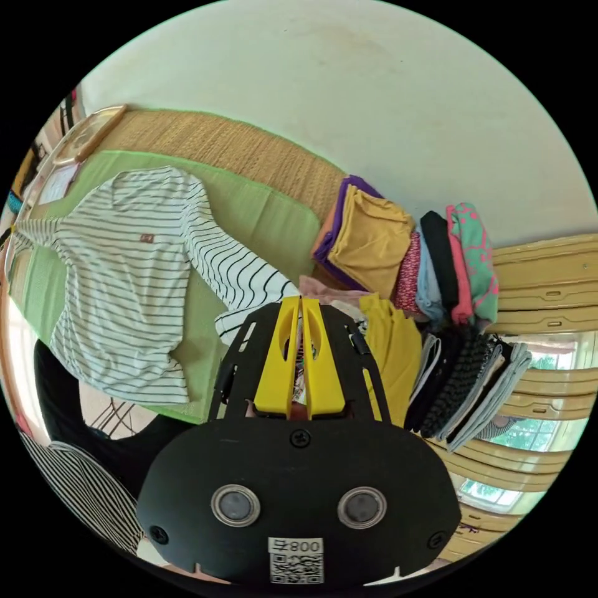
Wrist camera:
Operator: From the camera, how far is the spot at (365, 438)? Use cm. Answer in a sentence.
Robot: I'd say 4.4 centimetres.
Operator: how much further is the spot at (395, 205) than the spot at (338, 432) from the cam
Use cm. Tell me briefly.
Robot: 63.4 centimetres more distance.
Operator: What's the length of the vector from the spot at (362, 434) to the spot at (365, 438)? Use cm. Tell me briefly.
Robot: Looks like 0.2 centimetres.
